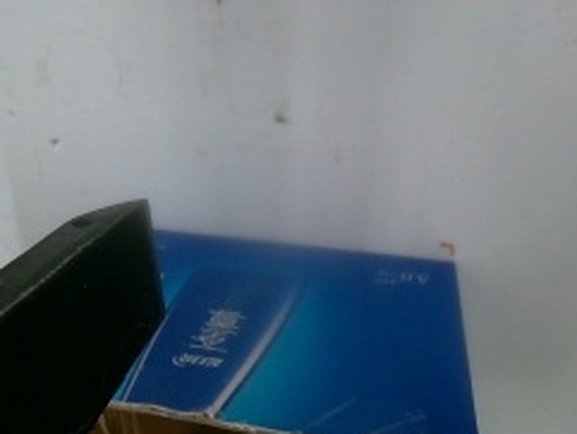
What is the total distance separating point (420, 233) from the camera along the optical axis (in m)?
0.334

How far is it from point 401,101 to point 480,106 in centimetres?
4.7

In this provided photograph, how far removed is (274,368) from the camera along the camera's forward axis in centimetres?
24.0

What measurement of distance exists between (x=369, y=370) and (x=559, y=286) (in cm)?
17.1

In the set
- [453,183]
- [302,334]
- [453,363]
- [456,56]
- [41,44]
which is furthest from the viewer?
[41,44]

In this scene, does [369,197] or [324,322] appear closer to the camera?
[324,322]

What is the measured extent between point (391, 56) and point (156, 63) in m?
0.143

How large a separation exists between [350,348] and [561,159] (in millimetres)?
172

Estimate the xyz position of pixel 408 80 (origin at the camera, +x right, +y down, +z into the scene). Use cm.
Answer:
(7.1, -8.0, 29.8)

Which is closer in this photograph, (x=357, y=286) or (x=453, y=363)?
(x=453, y=363)

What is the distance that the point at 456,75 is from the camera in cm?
29.0

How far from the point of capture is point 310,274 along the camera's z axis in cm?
31.9

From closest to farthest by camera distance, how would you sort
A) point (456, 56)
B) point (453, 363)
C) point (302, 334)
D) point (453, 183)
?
point (453, 363) < point (302, 334) < point (456, 56) < point (453, 183)

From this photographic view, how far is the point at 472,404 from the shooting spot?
217mm

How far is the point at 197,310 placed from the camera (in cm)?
28.4

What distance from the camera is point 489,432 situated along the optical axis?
38.6 cm

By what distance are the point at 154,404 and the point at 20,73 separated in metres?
0.241

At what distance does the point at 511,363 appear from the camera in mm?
358

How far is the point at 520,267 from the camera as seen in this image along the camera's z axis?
0.328m

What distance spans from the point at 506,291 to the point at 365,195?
0.383 ft

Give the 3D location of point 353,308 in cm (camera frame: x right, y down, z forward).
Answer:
(3.6, 5.0, 28.4)

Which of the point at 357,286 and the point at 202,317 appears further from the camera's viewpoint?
the point at 357,286

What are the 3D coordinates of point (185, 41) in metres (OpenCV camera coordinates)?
(-0.060, -0.105, 0.319)
